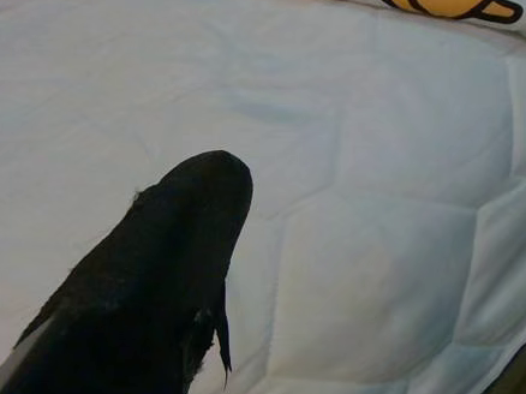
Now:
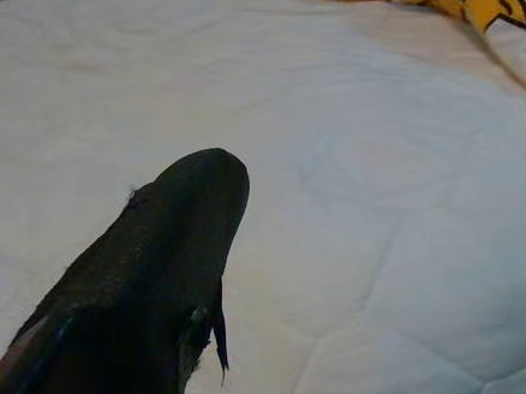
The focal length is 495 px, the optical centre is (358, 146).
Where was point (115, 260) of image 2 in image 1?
on the gripper
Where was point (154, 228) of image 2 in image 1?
on the gripper
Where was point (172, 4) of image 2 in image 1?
out of view
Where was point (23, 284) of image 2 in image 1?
out of view
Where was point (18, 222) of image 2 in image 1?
out of view
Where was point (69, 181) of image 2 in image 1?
out of view
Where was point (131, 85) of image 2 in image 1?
out of view
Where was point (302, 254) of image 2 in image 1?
out of view
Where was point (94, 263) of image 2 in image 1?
on the gripper
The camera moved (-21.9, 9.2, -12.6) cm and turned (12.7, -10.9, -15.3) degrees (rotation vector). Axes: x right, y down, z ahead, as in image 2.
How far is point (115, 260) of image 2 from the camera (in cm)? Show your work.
Match in image 1: it moves with the camera, so can't triangulate
Estimated depth ~ 6.3 cm
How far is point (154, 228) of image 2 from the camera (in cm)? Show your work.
Match in image 1: it moves with the camera, so can't triangulate
Estimated depth ~ 6.9 cm
